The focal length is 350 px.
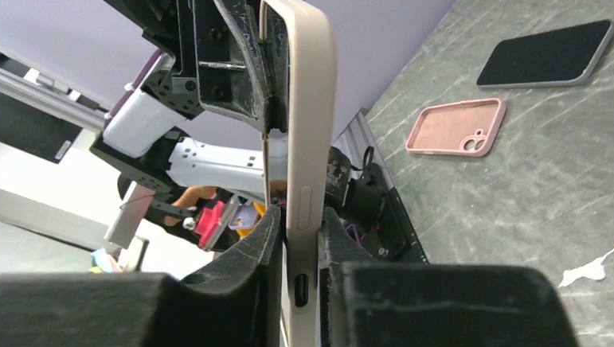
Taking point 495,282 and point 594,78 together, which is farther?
point 594,78

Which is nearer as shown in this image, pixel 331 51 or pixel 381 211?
pixel 331 51

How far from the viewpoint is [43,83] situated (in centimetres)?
74.2

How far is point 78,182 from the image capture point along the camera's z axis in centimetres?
310.0

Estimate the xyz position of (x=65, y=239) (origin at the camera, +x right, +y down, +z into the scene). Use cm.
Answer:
(-215.0, 58.5, 313.9)

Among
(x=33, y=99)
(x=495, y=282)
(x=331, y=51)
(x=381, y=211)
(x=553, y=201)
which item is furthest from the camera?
(x=33, y=99)

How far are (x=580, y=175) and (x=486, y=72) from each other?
205 millimetres

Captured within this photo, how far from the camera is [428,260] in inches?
15.98

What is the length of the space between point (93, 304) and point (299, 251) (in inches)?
3.51

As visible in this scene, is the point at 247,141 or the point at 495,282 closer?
the point at 495,282

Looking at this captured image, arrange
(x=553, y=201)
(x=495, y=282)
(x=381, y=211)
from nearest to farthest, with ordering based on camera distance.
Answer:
(x=495, y=282), (x=553, y=201), (x=381, y=211)

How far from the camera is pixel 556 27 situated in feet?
1.267

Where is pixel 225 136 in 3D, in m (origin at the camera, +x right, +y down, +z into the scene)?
(-0.184, -0.084, 0.792)

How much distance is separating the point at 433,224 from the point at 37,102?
0.814 meters

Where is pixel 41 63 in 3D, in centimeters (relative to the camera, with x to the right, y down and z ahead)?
(-53.4, -22.2, 70.7)

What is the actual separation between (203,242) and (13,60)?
883 millimetres

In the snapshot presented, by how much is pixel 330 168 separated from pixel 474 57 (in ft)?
0.886

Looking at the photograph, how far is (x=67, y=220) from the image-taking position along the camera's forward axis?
10.047 feet

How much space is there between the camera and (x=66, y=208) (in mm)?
3014

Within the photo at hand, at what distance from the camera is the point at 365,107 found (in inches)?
29.50

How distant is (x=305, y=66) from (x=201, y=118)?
28.20 inches

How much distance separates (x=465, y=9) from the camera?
1.865ft

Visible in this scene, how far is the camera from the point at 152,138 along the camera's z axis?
1.445ft
